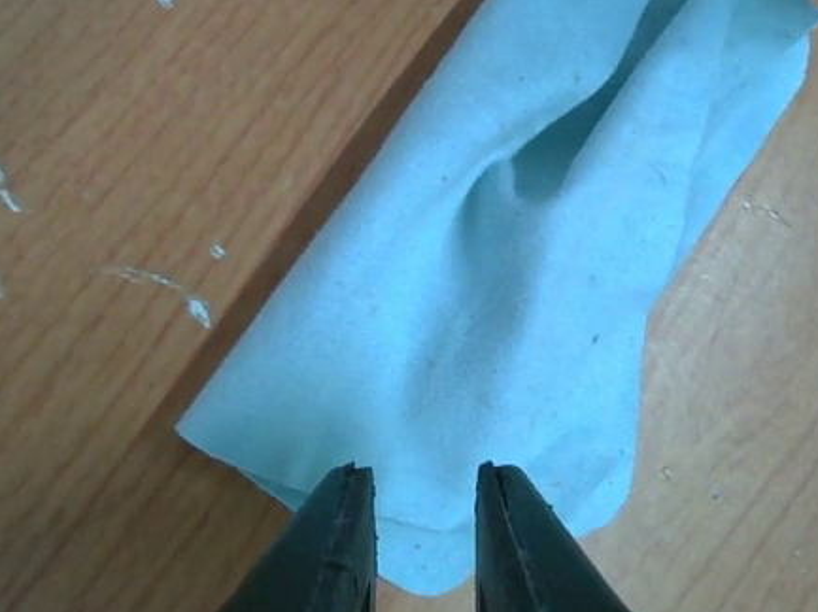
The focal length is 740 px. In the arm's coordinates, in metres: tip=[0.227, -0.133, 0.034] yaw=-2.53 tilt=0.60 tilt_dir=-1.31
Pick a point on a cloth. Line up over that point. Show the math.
Cloth: pixel (452, 329)
Spot straight below the gripper: (388, 475)
Gap right in the image ~ 0.012 m
Gap up in the image ~ 0.024 m
Image right, in the arm's axes = (cos(yaw), sin(yaw)) = (cos(-2.53), sin(-2.53)) = (-0.819, -0.574)
Image up, in the arm's axes = (-sin(yaw), cos(yaw)) = (0.574, -0.819)
Move = gap right * image right + gap up * image up = 0.012 * (-0.819, -0.574) + 0.024 * (0.574, -0.819) = (0.004, -0.027) m
Target = tip + move = (0.227, -0.133) + (0.004, -0.027) = (0.231, -0.160) m
Length of the move = sqrt(0.004**2 + (-0.027)**2) = 0.027 m
Lined up before the move (within 0.02 m)? 0.027 >= 0.02, so no
